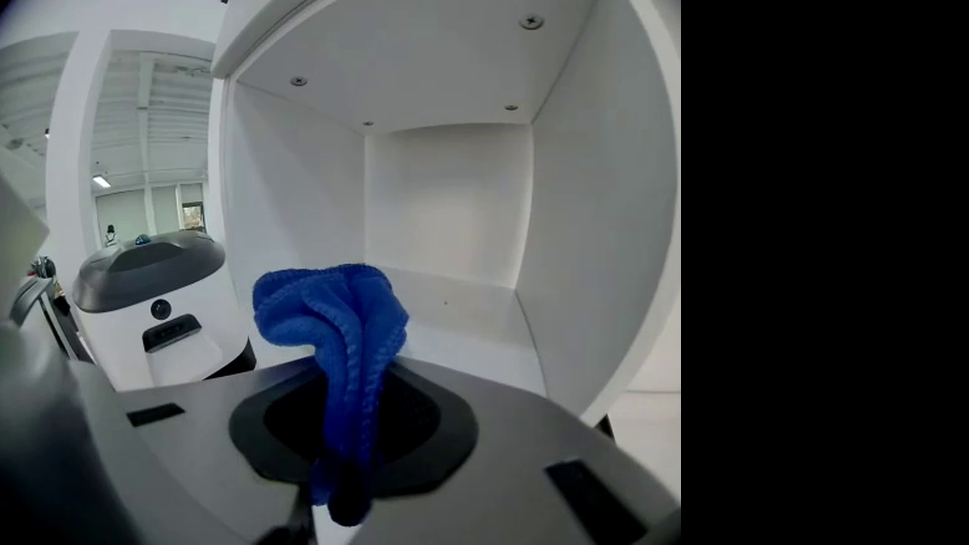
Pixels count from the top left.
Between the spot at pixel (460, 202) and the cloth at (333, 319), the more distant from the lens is the spot at pixel (460, 202).
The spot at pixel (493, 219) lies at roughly 20.5 centimeters from the camera.
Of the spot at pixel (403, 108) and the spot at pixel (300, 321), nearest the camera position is the spot at pixel (300, 321).
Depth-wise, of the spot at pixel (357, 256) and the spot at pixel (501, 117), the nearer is the spot at pixel (501, 117).
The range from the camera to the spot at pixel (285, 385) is 7.4 centimeters.
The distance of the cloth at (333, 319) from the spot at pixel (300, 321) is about 1.7 centimeters.
